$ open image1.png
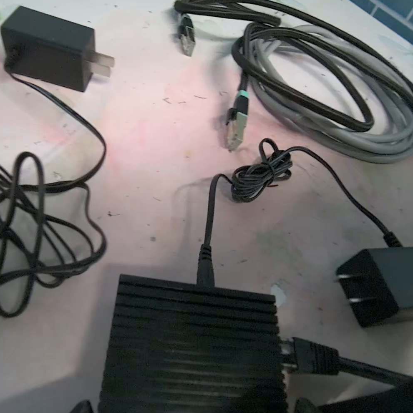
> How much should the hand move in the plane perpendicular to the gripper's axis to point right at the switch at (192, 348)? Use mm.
Right 1 mm; up 13 mm.
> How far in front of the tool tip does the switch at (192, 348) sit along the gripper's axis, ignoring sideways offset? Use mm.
14 mm.
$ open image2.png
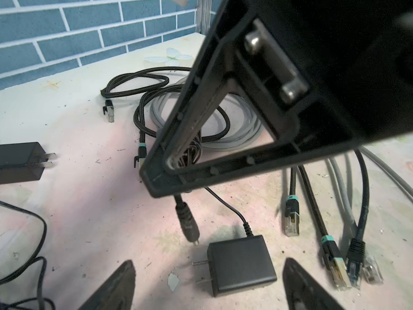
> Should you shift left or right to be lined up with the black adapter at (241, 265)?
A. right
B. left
A
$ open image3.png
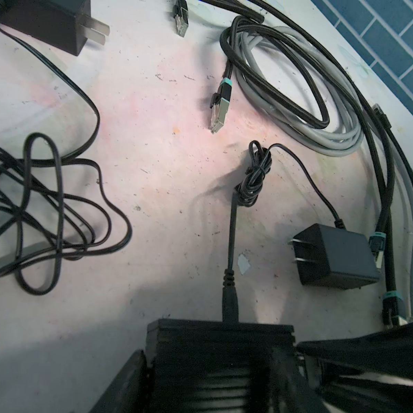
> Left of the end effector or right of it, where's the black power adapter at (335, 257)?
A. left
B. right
B
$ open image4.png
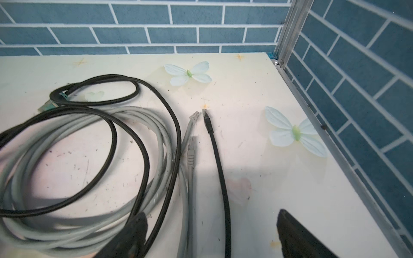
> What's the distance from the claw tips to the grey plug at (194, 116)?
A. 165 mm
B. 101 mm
A
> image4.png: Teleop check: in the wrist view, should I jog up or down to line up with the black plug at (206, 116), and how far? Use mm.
Up 6 mm.
